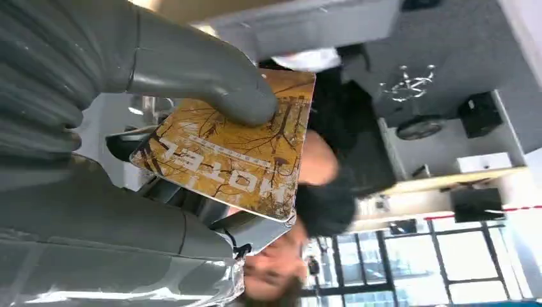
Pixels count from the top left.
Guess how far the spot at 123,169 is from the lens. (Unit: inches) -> 54.1 in
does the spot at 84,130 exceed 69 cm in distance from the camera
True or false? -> true
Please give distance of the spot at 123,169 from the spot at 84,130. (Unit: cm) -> 25.4 cm
